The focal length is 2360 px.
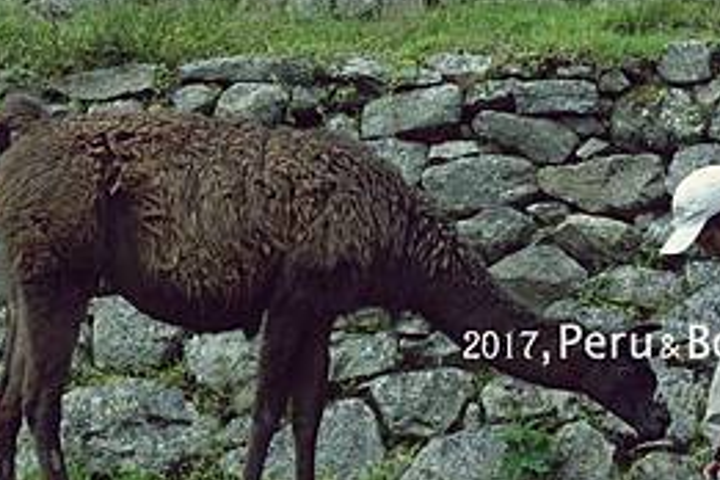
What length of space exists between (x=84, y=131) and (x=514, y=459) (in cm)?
267

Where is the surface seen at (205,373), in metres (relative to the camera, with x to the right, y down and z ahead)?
(-0.77, 0.67, 11.77)

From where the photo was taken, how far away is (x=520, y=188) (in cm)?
1213

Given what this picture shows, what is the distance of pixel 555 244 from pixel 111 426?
2.41m

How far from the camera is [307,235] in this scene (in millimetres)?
9715

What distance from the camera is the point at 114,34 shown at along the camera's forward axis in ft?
43.2

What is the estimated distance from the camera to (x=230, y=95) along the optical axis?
12642mm

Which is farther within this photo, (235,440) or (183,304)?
(235,440)

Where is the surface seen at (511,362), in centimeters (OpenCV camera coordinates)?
(65, 53, 1017)

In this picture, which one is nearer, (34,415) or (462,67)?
(34,415)

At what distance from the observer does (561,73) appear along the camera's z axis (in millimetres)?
12466

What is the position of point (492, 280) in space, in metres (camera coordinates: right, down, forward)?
(0.58, 0.18, 10.31)

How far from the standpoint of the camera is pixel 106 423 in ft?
38.2

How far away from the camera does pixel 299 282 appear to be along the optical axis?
968 cm

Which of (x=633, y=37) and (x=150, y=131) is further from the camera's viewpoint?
(x=633, y=37)

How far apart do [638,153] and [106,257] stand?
3.54 metres

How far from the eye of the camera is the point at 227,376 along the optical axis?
11.7m

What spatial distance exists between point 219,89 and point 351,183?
9.85 ft

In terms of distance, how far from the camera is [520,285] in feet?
38.7

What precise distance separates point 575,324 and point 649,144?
2.15 metres

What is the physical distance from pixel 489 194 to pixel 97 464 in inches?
95.8
